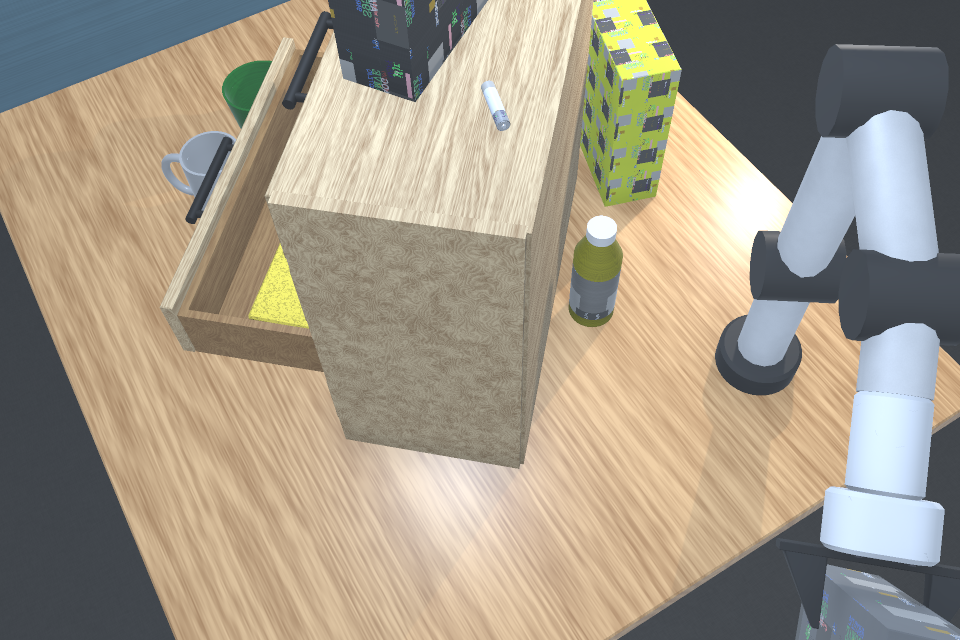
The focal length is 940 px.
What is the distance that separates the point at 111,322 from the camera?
1.065 m

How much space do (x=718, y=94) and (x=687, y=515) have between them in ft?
6.121

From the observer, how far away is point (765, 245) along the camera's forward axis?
84.4 cm

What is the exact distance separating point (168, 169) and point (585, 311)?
519mm

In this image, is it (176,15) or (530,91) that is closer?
(530,91)

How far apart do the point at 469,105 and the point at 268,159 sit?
373 millimetres

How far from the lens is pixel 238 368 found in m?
1.028

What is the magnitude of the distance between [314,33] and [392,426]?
37.8 cm

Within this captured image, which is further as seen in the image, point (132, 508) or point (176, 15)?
point (176, 15)

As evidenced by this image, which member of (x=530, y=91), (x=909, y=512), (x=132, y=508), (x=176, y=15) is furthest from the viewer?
(x=176, y=15)

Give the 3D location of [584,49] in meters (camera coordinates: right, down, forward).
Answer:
(0.102, -0.265, 0.916)

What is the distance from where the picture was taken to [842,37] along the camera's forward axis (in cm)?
265.8

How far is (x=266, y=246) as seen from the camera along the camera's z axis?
984mm

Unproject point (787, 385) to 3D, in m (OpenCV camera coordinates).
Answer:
(0.327, 0.070, 0.995)

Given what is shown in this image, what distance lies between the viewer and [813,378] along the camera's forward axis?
1.003 meters

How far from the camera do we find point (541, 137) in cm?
68.7

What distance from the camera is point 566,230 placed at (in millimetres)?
1104
